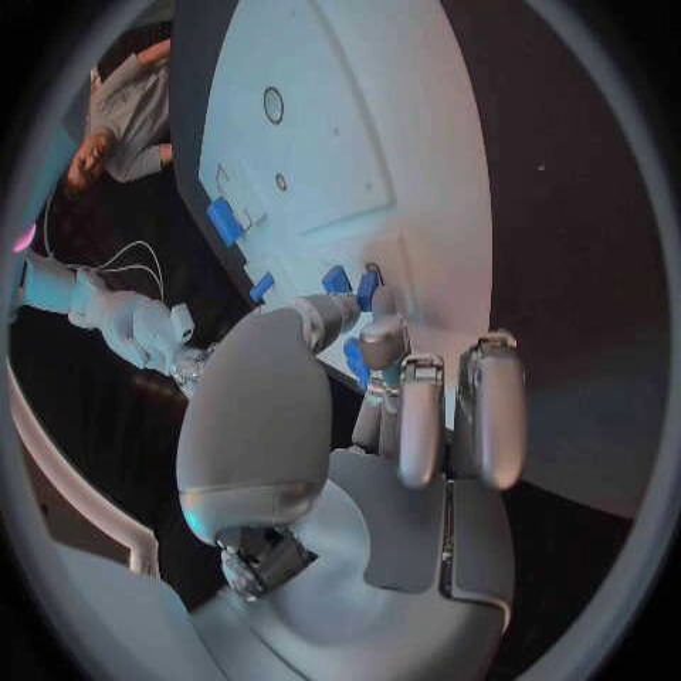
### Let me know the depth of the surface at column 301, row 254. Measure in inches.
Approximately 7.7 in.

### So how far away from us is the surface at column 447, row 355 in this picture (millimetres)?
It's roughly 145 mm from the lens.

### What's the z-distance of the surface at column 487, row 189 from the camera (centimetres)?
The surface at column 487, row 189 sits about 6.3 cm away.

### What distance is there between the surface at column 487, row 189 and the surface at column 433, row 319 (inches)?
The distance is about 3.2 in.

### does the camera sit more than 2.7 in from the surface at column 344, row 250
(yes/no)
Yes.

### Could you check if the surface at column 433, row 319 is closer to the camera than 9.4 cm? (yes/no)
No.

